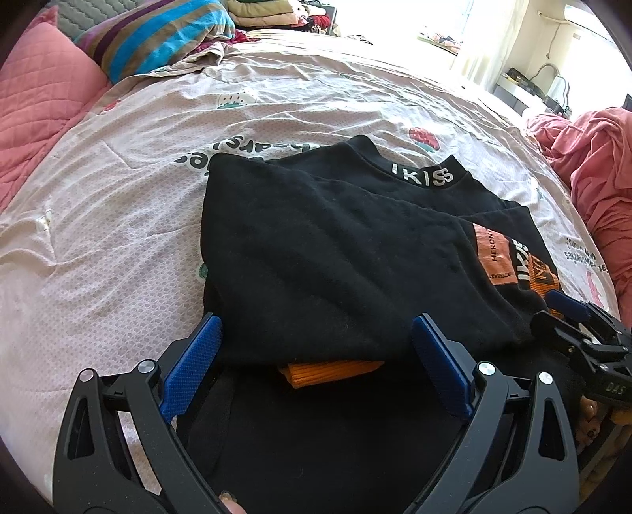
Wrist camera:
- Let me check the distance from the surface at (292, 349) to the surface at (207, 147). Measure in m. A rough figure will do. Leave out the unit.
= 0.21
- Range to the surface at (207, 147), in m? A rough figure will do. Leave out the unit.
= 0.21
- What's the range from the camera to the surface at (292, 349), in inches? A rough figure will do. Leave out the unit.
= 4
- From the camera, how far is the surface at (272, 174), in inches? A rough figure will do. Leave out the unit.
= 7
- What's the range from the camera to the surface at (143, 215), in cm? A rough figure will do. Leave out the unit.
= 16
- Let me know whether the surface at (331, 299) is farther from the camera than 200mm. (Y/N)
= N
